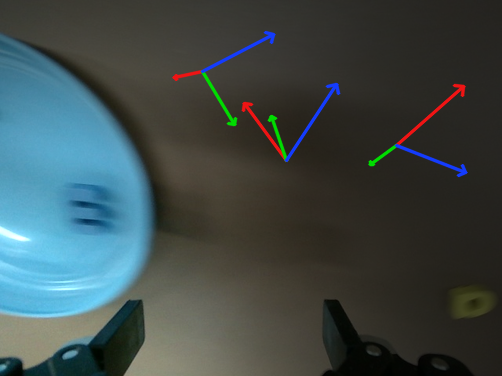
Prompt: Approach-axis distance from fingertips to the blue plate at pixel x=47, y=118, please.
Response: About 1.1 inches

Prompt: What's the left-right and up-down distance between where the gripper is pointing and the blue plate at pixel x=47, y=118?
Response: Left by 4.6 inches; up by 4.1 inches

